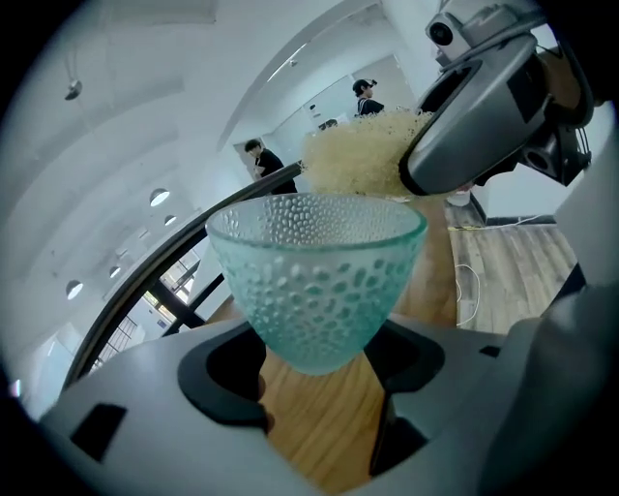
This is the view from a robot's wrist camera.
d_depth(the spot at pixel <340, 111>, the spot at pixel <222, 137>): 0.77 m
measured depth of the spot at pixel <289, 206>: 0.12 m
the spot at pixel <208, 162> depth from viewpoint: 2.51 m
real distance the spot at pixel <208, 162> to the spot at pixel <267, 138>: 1.81 m
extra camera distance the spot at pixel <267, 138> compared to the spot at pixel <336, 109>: 0.71 m
